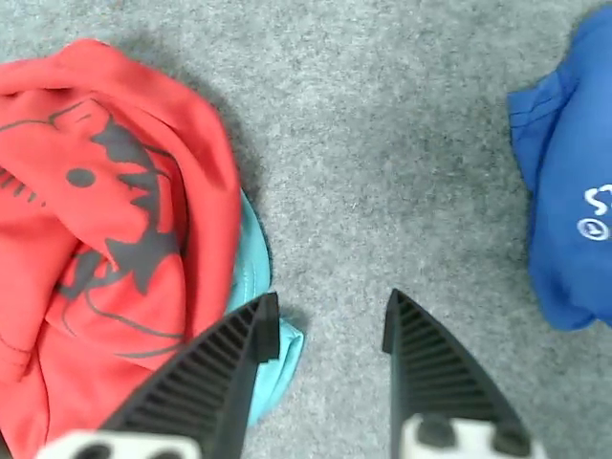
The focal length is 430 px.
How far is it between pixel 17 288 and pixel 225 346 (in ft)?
0.463

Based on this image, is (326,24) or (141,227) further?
(326,24)

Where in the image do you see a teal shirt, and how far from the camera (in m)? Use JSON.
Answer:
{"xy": [253, 277], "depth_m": 0.236}

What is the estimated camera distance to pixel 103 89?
0.669 ft

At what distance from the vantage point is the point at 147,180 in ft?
0.647

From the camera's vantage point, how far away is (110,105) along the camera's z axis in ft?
0.672

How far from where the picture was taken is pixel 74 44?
0.214 m

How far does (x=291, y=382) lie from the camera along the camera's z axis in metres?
0.248

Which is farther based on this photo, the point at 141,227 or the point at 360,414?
the point at 360,414

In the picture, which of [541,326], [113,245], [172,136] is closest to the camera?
[113,245]

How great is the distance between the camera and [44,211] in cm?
20.0

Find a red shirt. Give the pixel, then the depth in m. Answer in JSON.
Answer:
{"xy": [106, 209], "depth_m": 0.182}

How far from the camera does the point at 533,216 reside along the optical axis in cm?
22.8

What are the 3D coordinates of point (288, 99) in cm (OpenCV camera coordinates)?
(-0.9, -7.4, 24.4)

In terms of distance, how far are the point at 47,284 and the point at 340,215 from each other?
14.9 cm

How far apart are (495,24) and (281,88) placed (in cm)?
12.0

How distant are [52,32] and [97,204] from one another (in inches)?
5.75

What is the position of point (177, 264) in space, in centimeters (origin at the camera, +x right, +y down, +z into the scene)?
(-5.7, 1.5, 19.6)

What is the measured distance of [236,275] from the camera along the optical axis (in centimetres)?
23.1
